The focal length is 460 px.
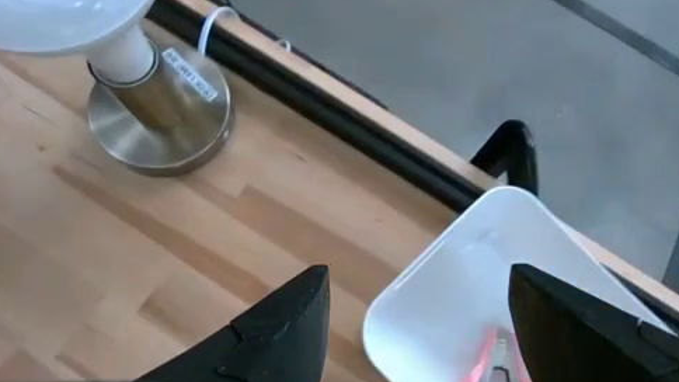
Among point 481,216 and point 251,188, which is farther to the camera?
point 251,188

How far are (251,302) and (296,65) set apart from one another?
18.8cm

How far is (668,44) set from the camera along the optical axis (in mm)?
1538

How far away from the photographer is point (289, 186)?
347 mm

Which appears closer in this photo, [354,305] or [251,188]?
[354,305]

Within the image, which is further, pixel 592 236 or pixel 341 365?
pixel 592 236

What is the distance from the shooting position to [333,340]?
1.016ft

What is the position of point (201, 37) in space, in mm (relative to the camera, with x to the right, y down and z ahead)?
(-104, -117, 359)

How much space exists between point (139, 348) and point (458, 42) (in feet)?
4.622

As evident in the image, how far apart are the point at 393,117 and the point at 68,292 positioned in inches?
10.31

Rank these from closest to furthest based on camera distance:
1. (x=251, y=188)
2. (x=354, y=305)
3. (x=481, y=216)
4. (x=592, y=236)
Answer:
(x=481, y=216)
(x=354, y=305)
(x=251, y=188)
(x=592, y=236)

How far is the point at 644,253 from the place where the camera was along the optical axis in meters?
1.251

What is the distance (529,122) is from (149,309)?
1.325 metres

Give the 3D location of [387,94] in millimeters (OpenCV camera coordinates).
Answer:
(151, -293, 1386)

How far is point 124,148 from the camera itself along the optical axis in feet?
1.086

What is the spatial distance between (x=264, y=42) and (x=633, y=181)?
4.483 ft

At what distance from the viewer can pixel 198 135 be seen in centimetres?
33.6

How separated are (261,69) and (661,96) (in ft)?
5.285

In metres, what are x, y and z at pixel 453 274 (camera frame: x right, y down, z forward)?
(0.084, 0.061, 0.325)

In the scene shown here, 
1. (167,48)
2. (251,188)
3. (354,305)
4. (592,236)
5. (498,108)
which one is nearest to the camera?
(354,305)

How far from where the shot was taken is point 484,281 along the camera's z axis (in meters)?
0.325

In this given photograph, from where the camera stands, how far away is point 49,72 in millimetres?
366

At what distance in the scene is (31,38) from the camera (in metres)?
0.189
